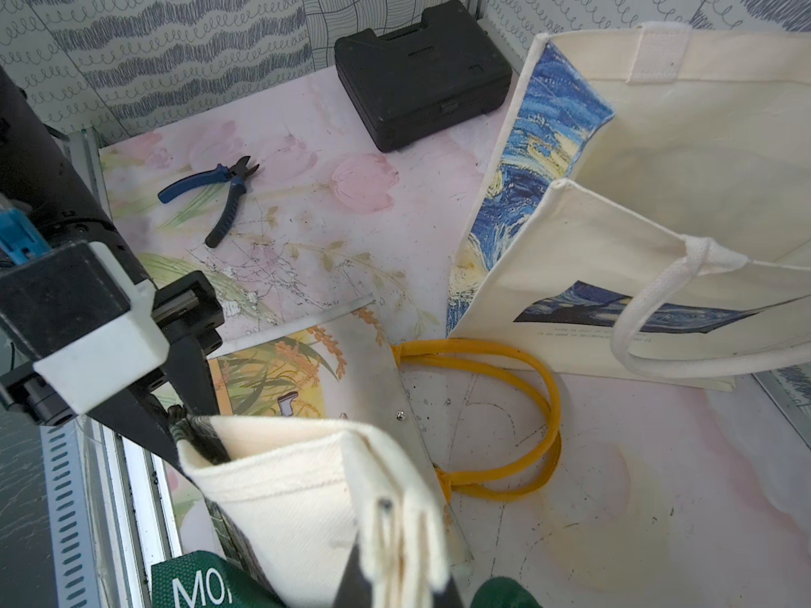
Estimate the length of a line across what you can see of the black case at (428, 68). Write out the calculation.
Real size ~ 23.6 cm
Edges: (351, 100), (492, 43)
Size in pixels = sqrt((492 - 351)**2 + (100 - 43)**2) = 152 px
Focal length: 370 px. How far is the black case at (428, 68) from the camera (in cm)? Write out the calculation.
Depth = focal length * real size / size in pixels = 370 * 23.6 / 152 = 57.4 cm
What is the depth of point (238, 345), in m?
0.484
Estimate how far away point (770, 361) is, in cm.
30.3
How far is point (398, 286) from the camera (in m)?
0.517
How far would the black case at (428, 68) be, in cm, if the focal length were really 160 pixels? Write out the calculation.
Depth = focal length * real size / size in pixels = 160 * 23.6 / 152 = 24.8 cm
